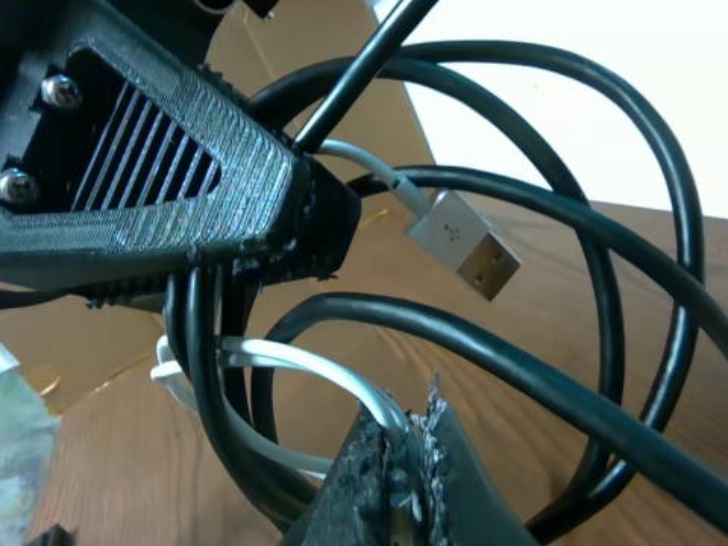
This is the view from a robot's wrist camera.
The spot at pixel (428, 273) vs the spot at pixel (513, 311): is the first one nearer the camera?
No.
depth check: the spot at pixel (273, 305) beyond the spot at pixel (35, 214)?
Yes.
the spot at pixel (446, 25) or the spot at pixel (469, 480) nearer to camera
Of the spot at pixel (469, 480) and the spot at pixel (446, 25), the one nearer the lens is the spot at pixel (469, 480).
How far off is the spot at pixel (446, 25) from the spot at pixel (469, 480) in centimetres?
The actual distance between the spot at pixel (469, 480) and the spot at pixel (446, 25) is close to 78.9 centimeters.
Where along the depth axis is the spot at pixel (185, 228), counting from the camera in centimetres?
The distance between the lens and the spot at pixel (185, 228) is 8.5 centimeters.
